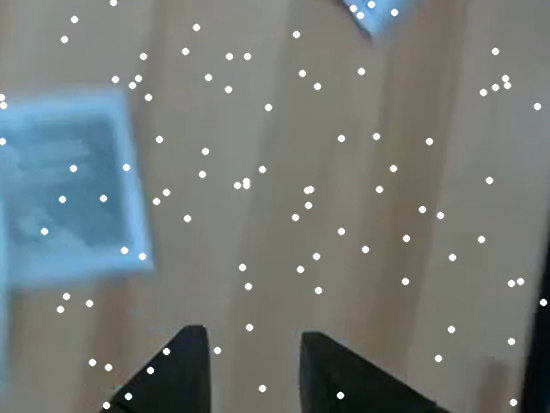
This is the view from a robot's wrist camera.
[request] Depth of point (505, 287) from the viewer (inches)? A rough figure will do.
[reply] 10 inches
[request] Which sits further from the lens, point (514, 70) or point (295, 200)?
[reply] point (514, 70)
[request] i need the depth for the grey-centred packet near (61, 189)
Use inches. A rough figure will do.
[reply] 7 inches
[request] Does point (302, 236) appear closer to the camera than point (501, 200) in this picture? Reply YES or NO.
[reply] YES
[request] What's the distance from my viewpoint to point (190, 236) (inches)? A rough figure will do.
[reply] 8 inches
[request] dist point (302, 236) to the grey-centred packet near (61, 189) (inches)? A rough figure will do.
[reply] 3 inches
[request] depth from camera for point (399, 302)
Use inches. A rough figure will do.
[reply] 9 inches
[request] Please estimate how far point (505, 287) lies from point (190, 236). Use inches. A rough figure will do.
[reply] 6 inches
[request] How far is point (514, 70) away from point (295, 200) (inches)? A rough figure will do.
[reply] 5 inches
